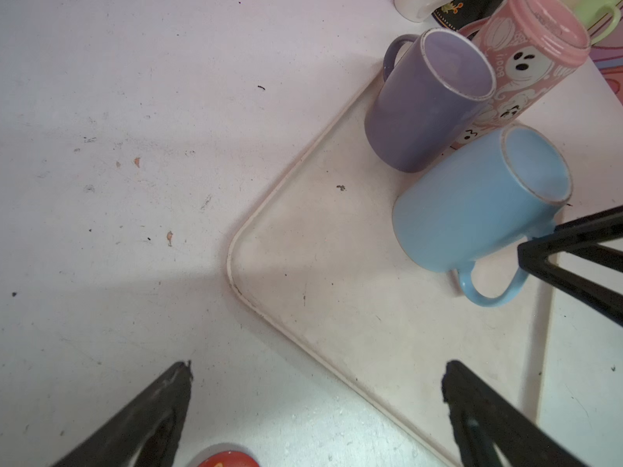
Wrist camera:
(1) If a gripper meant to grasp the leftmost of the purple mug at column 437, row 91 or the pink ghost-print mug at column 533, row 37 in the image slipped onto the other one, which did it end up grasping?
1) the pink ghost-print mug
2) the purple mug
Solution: 1) the pink ghost-print mug
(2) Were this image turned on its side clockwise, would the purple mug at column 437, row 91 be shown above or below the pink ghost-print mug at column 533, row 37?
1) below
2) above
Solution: 2) above
